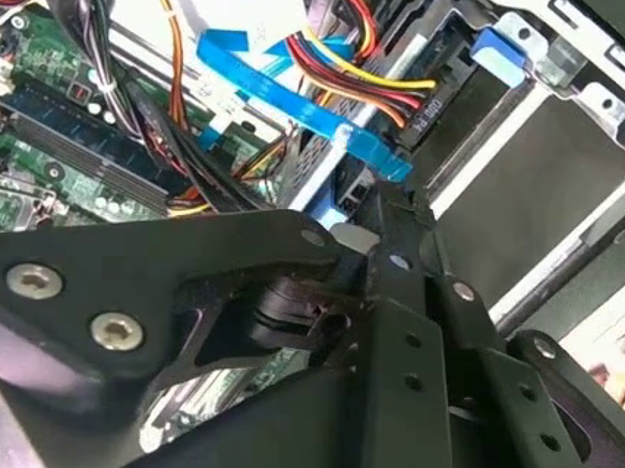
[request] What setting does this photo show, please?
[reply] The inside of an open computer case.
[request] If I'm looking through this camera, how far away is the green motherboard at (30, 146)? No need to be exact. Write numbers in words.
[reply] thirty-four centimetres
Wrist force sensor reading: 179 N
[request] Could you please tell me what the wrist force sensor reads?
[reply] 179 N
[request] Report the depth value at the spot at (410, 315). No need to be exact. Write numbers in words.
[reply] nine centimetres
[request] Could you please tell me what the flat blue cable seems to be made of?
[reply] It seems to be made of flexible plastic.
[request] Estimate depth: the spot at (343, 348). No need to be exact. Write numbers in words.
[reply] nine centimetres
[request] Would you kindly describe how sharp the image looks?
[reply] The image looks somewhat soft, with fine details a little blurred.
